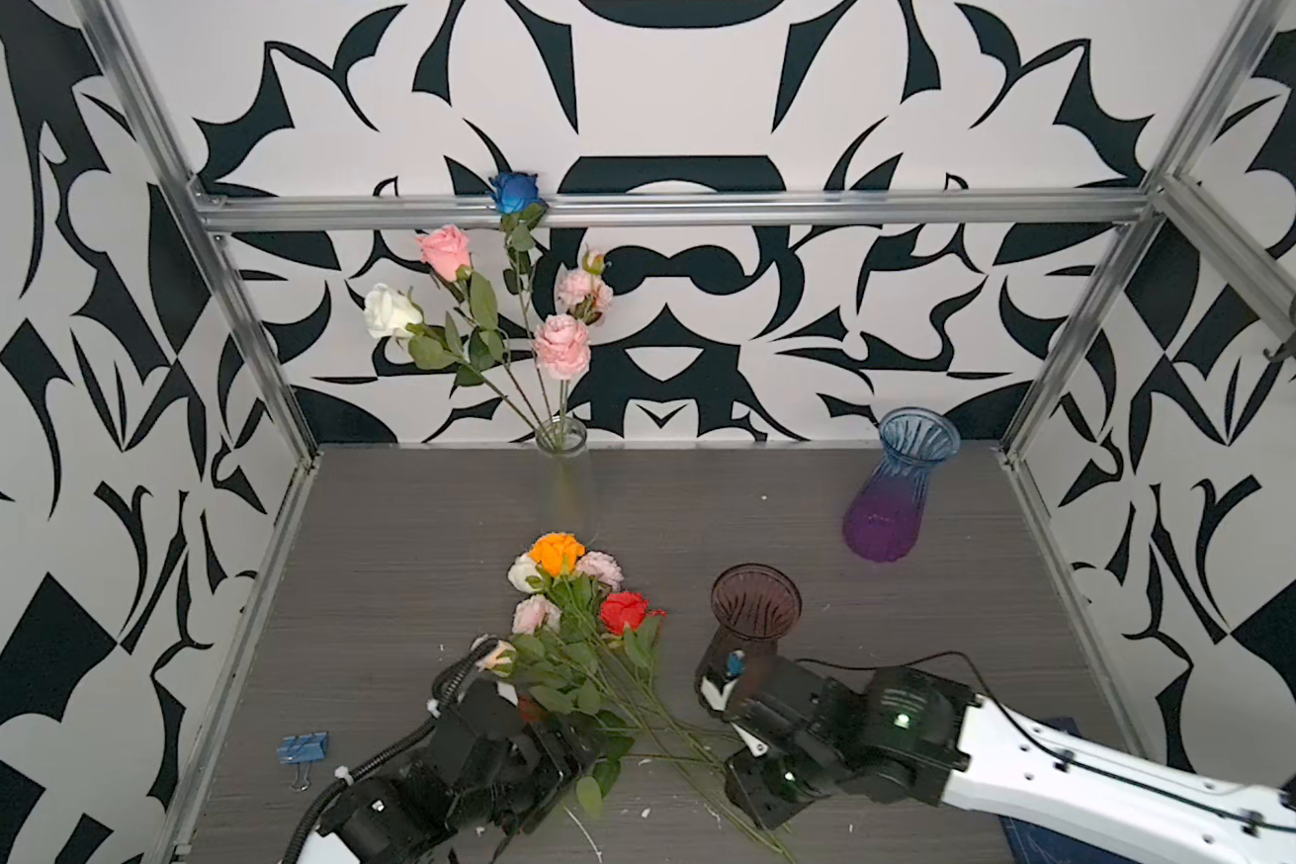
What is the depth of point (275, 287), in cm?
105.4
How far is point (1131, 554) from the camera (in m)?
1.011
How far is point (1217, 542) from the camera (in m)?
0.868
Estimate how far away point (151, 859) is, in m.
0.876
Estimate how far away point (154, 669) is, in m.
0.903
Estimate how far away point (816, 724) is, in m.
0.539
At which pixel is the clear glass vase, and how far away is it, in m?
(560, 435), 0.999 m
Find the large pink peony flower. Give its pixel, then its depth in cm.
(561, 342), 88.1 cm
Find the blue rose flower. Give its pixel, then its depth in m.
(518, 195), 0.884 m
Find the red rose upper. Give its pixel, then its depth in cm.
(623, 612), 97.8 cm
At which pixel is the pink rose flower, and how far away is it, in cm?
(449, 249), 84.2 cm
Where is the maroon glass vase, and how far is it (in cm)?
(753, 605), 83.8 cm
